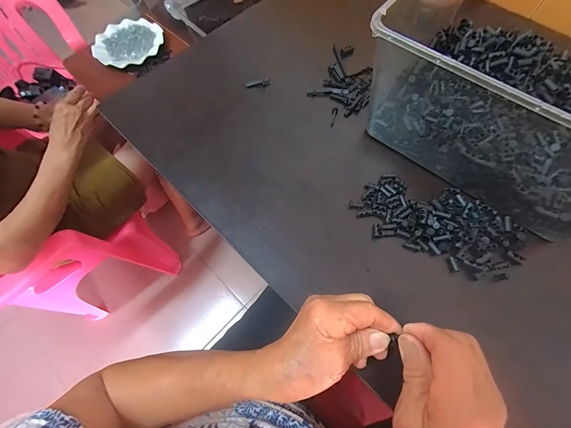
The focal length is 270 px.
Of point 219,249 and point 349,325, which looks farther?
point 219,249

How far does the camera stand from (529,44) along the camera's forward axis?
34.8 cm

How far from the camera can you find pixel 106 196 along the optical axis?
0.73 m

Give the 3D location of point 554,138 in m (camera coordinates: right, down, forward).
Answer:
(0.319, -0.089, 0.322)

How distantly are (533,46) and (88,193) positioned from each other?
2.975ft

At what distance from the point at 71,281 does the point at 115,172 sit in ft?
1.13

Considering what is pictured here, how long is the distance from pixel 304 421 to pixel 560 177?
1.330ft

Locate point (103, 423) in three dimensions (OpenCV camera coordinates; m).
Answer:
(-0.160, 0.185, 0.239)

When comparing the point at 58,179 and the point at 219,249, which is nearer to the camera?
the point at 58,179

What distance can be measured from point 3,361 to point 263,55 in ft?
6.25

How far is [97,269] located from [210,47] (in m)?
0.98

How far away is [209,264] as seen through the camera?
1070 mm

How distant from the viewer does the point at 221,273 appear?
1.07 m

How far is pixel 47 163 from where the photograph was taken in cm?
53.1

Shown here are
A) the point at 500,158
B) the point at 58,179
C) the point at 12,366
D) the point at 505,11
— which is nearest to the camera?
the point at 500,158

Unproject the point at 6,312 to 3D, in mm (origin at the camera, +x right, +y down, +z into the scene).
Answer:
(-1275, 451, 1240)

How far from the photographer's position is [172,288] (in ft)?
3.50

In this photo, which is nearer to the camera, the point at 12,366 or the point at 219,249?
the point at 219,249

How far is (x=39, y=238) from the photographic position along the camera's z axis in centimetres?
56.2

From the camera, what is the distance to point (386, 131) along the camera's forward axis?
0.33 meters

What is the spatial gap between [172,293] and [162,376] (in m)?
0.89

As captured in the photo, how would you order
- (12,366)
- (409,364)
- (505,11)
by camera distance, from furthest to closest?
(12,366)
(505,11)
(409,364)

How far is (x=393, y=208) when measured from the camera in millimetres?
318
